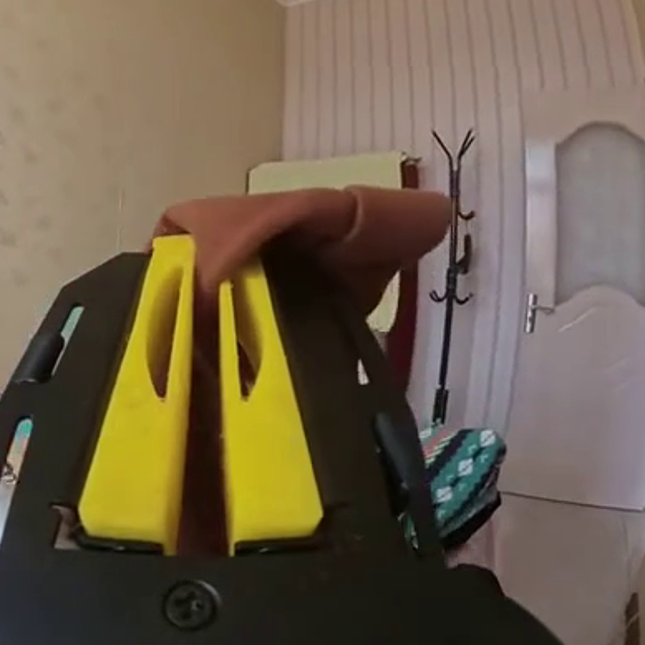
depth from camera for the spot at <251, 100>
1. 1.42 m
2. 0.77 m
3. 2.61 m
-> 3
How much distance separates the camera from the coat stand at <455, 262>?
1. 1.62 m
2. 2.36 m
-> 2
If I'm looking through this camera, how far away is the spot at <370, 164>?
1. 4.69 m
2. 9.60 m
3. 2.29 m
4. 19.67 m
-> 3
Range to the spot at <125, 48>?
1. 8.13 m
2. 1.79 m
3. 3.82 m
-> 2
What's the range from the camera to the spot at <183, 0>?
1. 2.03 m
2. 3.36 m
-> 1
